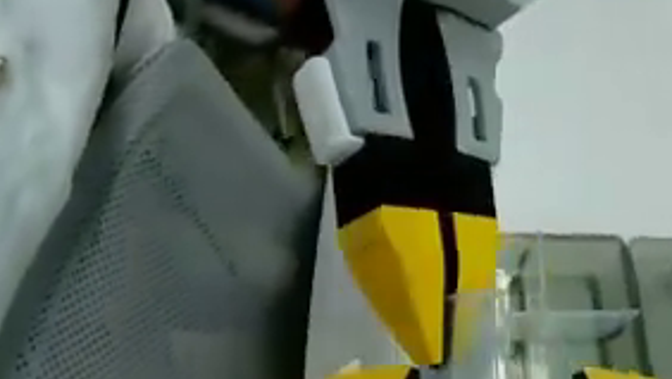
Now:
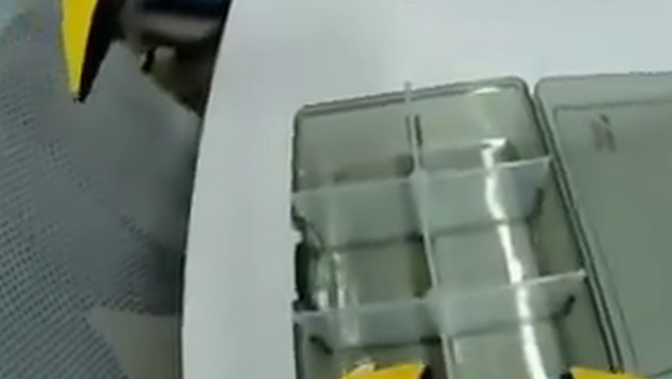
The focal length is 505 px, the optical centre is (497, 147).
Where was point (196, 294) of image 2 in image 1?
[320, 362]
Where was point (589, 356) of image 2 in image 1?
out of view
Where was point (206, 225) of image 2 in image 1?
[330, 301]
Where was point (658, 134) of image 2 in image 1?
out of view
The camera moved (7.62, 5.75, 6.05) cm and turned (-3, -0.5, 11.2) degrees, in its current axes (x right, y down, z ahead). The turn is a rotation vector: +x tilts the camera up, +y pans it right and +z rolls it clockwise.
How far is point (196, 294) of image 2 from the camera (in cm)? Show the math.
Same point in image 1: (320, 362)
Lens distortion: too large to triangulate
Estimated depth ≈ 21.9 cm
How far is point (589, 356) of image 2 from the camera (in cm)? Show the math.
Same point in image 1: out of view, so can't triangulate
Estimated depth ≈ 18.5 cm
